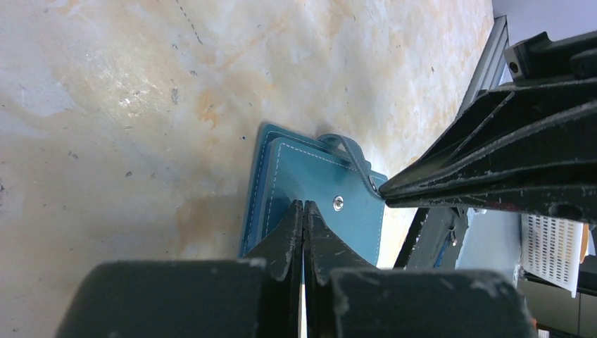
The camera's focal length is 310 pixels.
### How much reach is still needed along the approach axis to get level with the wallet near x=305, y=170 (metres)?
0.018 metres

